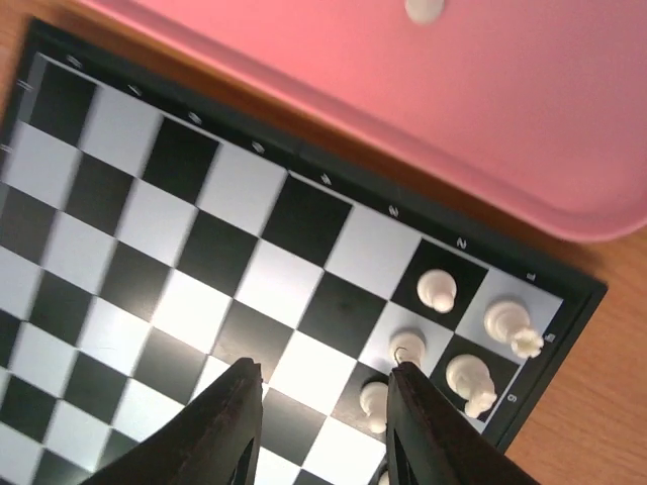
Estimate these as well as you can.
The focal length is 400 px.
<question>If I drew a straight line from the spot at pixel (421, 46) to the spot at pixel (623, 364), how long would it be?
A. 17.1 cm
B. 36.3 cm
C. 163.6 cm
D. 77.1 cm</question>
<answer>A. 17.1 cm</answer>
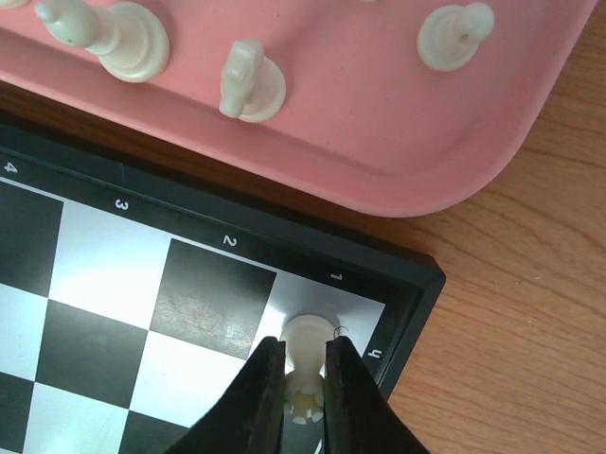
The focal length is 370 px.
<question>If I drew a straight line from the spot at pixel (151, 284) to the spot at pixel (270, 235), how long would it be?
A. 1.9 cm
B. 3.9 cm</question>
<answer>B. 3.9 cm</answer>
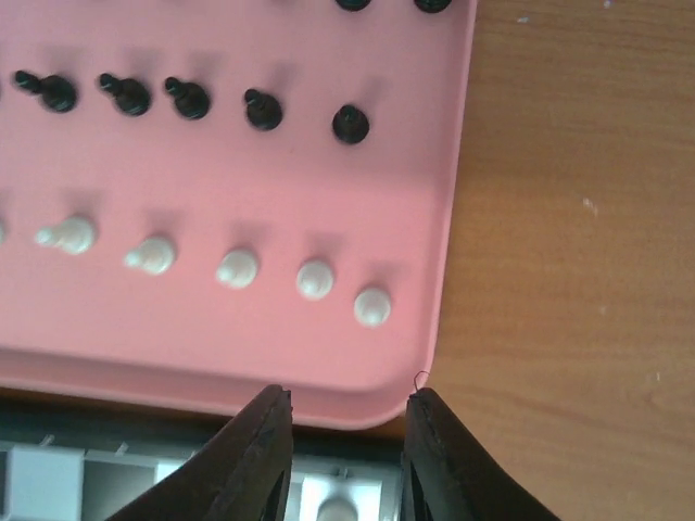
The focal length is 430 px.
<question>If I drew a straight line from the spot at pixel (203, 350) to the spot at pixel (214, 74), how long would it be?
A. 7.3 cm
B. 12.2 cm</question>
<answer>B. 12.2 cm</answer>
